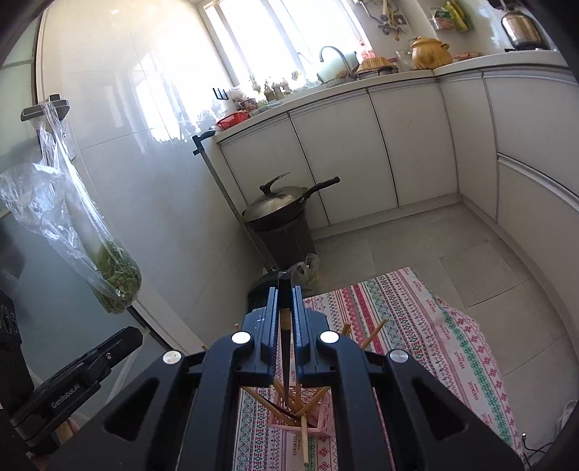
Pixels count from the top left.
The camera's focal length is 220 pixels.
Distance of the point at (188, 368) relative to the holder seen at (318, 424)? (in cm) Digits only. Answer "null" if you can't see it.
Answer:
25
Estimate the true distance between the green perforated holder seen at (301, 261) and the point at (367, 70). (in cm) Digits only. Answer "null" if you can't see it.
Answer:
null
